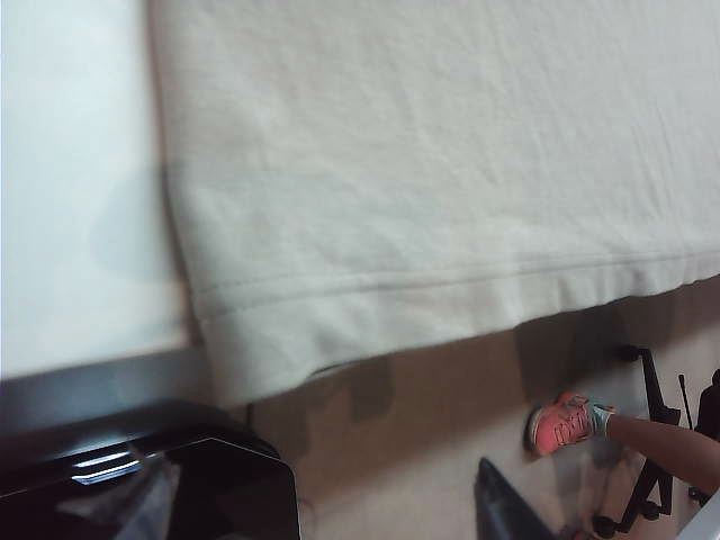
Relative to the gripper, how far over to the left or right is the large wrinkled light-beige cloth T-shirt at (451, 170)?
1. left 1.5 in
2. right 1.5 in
2. right 1.5 in
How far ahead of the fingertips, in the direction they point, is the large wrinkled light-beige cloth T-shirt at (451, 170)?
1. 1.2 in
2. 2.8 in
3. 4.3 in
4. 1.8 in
3. 4.3 in
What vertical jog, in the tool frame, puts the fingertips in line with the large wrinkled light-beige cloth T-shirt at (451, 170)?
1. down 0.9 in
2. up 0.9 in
2. up 0.9 in
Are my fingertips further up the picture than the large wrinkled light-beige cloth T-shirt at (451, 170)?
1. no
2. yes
1. no
